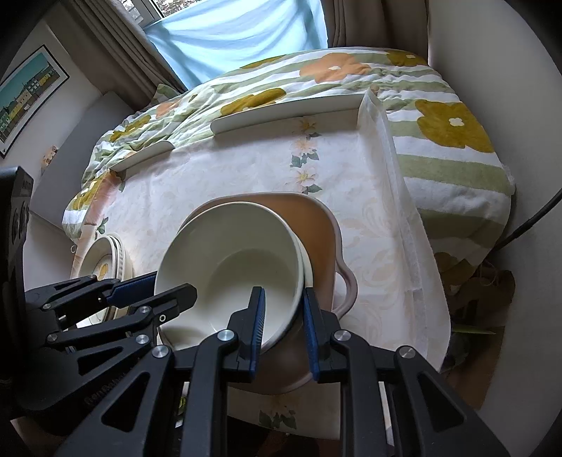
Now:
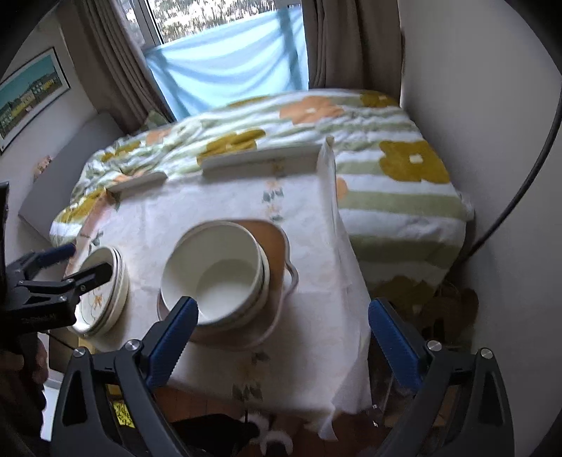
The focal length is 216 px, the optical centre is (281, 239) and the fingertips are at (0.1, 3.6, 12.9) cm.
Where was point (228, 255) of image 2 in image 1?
[249, 244]
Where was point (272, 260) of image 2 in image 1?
[314, 256]
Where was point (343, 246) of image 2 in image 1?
[410, 232]
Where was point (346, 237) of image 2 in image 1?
[415, 221]
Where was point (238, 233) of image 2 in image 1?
[262, 215]
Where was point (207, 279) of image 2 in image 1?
[221, 277]
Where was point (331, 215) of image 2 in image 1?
[388, 185]
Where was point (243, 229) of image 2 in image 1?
[269, 210]
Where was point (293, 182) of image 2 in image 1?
[328, 142]
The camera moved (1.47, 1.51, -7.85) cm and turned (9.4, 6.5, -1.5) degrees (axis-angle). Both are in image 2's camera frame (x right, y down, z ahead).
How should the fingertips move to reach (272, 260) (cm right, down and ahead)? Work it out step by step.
Same point in image 1: (314, 256)
Lens distortion: small
Without the rotation = (314, 256) rotated by (-9.4, -6.5, 1.5) degrees = (289, 293)
Shift in y = 293 - 260 = 33 px
Pixels from centre = 293 - 239 = 54 px
Depth = (focal length * move down - pixels from centre * move ahead) / shift = (216 * 1.51 - 54 * (-7.85)) / 33 = (326.16 - (-423.9)) / 33 = 750.06 / 33 = 22.7 cm
Right of the camera = (x - centre x) * depth / focal length = (272 - 281) * 22.7 / 216 = -0.9 cm
Down from the camera = (y - centre y) * depth / focal length = (260 - 239) * 22.7 / 216 = 2.2 cm
Offset = (right, down, depth) - fingertips = (-0.9, 2.2, 22.7) - (0.1, 3.6, 12.9) = (-1.0, -1.4, 9.8) cm
Between the fingers? no
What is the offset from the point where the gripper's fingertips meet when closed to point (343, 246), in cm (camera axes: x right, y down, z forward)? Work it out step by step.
Same point in image 1: (410, 232)
Lens distortion: too large to triangulate
Estimated depth ~ 23.8 cm
Right of the camera ~ 7.1 cm
Down from the camera ~ 0.8 cm
Offset = (right, down, depth) - fingertips = (7.1, 0.8, 23.8) - (0.1, 3.6, 12.9) = (7.0, -2.8, 10.9) cm
Between the fingers? no
